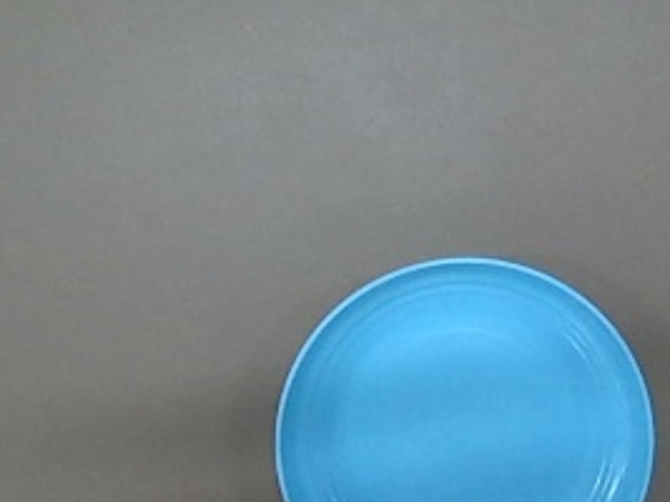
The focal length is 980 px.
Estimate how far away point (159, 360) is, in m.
0.526
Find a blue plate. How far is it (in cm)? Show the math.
Position in the image: (462, 422)
Edge pixels: (277, 443), (653, 443)
Size in pixels = 653 − 277 = 376 px
Actual size ≈ 19.6 cm
Depth = focal length × actual size ÷ size in pixels = 980 × 19.6 ÷ 376 = 51.1 cm
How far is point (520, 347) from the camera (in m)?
0.520
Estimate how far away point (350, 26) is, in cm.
51.2
